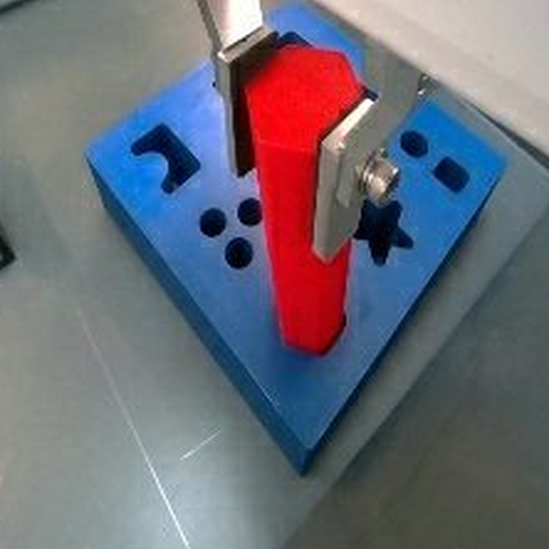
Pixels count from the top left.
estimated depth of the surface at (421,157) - 31.1 cm
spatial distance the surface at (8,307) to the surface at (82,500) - 12.8 cm
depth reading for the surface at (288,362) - 22.0 cm
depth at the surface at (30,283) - 29.3 cm
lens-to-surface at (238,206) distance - 26.6 cm
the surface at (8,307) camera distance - 28.4 cm
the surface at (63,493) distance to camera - 23.5 cm
